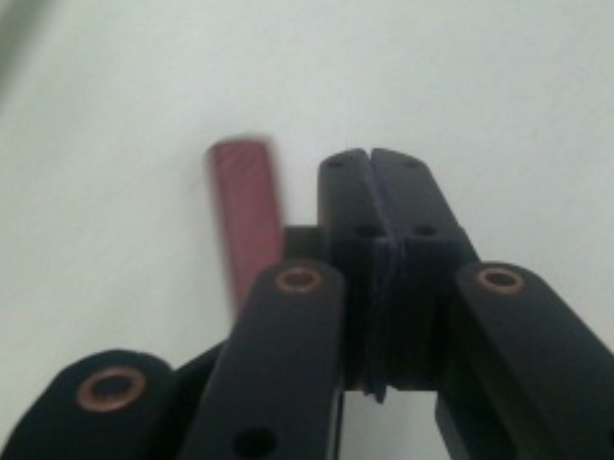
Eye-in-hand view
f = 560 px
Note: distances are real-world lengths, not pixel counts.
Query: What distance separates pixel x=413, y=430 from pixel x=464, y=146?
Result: Approximately 77 millimeters.
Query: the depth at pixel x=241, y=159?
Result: Approximately 144 millimeters.
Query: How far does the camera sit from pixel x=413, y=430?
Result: Approximately 135 millimeters.
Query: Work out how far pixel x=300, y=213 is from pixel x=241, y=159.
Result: Approximately 20 millimeters.
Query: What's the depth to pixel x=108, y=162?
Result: Approximately 141 millimeters.
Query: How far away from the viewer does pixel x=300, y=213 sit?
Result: Approximately 144 millimeters.
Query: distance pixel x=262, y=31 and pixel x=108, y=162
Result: Approximately 54 millimeters.
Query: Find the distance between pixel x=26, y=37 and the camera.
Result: Approximately 143 millimeters.
